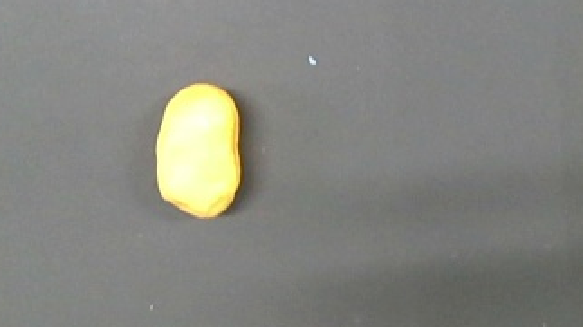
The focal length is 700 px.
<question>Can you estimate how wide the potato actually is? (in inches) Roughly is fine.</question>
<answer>2 in</answer>
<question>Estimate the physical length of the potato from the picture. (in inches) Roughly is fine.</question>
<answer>4 in</answer>
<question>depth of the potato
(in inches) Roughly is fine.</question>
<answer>19 in</answer>
